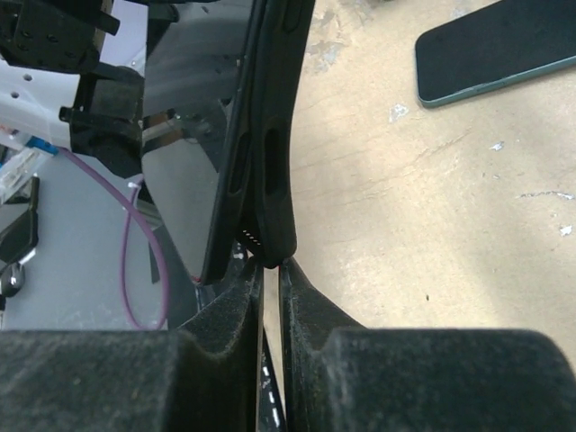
* **fingers to the phone at column 524, row 38 forward along the gripper's axis:** 187 millimeters
* **left/right shift for the phone at column 524, row 38:** Right by 175 millimeters
